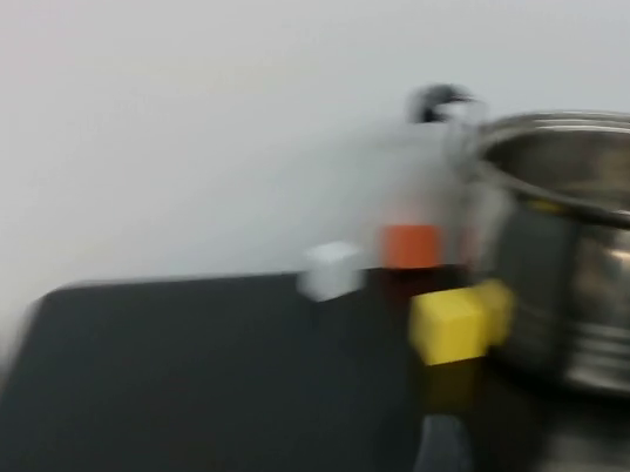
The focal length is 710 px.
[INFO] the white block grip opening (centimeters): 5.0
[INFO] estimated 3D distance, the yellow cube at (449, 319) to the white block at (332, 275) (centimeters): 12.3
